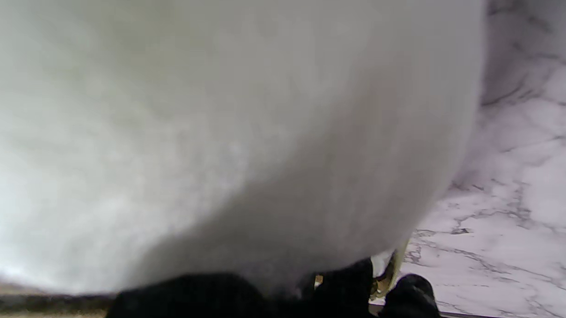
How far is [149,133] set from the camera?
7.8cm

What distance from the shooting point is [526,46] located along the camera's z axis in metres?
0.09

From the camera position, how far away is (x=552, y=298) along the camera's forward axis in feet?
0.85

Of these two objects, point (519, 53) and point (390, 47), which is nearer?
point (390, 47)

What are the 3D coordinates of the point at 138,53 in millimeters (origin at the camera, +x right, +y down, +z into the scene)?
(-41, -30, 71)

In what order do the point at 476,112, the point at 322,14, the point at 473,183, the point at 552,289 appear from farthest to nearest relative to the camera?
the point at 552,289 > the point at 473,183 > the point at 476,112 > the point at 322,14

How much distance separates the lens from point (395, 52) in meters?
0.07

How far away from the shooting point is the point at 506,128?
4.73 inches

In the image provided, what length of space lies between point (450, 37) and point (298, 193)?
0.06 m

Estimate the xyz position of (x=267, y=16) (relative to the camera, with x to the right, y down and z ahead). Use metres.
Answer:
(-0.004, -0.039, 0.070)

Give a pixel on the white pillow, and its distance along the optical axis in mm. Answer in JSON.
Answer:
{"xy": [204, 130], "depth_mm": 79}

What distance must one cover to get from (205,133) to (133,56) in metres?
0.03

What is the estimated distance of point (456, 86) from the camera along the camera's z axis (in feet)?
0.28

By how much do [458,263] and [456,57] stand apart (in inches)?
9.62

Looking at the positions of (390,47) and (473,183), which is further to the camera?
(473,183)

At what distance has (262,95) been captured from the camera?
77mm

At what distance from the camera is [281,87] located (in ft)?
0.25

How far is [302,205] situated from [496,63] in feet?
0.30
